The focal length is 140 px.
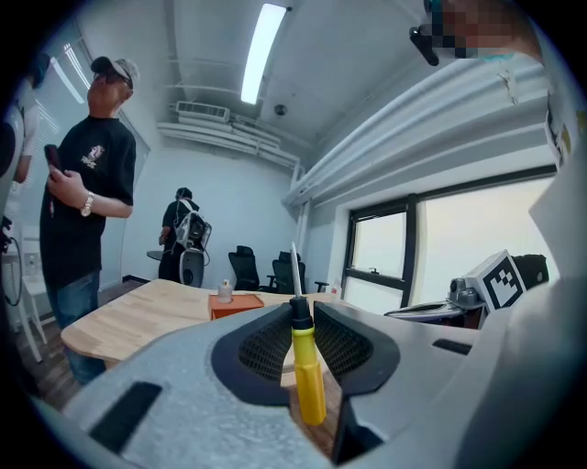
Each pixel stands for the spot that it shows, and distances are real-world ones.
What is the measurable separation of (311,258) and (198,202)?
84.39 inches

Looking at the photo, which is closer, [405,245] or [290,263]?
[405,245]

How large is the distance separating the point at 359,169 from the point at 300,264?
149.3 cm

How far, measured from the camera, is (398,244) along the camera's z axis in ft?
4.108

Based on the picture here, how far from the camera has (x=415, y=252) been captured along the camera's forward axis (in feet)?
3.285

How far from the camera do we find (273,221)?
2.602m

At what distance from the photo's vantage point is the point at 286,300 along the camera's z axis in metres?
0.885

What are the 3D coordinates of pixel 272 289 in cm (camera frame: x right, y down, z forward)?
(-34.3, 79.4, 189.8)

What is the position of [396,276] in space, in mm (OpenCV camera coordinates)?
(1014, 421, 1202)

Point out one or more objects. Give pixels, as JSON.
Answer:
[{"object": "screwdriver", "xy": [307, 376]}]

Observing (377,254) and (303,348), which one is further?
(377,254)

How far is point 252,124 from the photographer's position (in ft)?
6.640

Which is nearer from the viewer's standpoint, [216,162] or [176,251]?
[176,251]

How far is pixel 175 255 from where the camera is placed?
3.742ft

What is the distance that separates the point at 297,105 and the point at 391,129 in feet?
5.468

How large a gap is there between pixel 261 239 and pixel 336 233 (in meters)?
1.354

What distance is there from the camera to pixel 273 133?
2.226 meters

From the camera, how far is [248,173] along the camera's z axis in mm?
2443
